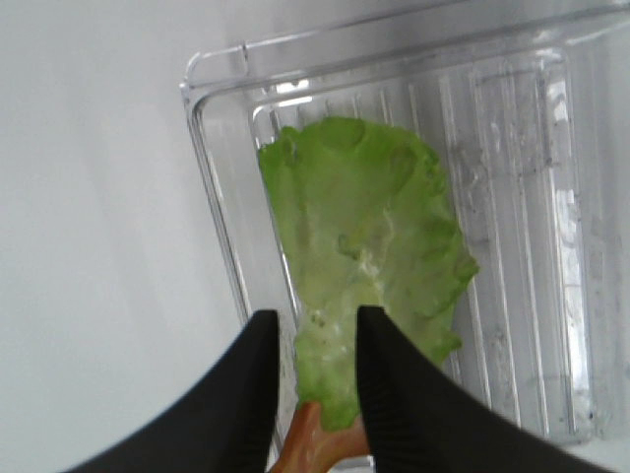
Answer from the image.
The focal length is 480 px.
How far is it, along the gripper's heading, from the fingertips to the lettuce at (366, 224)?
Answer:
0.046 meters
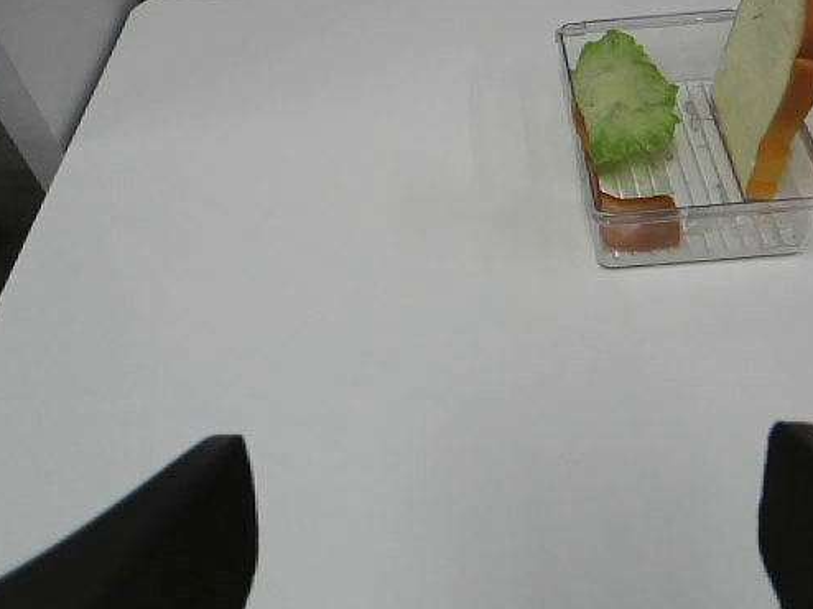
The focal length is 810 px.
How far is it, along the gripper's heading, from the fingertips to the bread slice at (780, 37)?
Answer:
0.368 meters
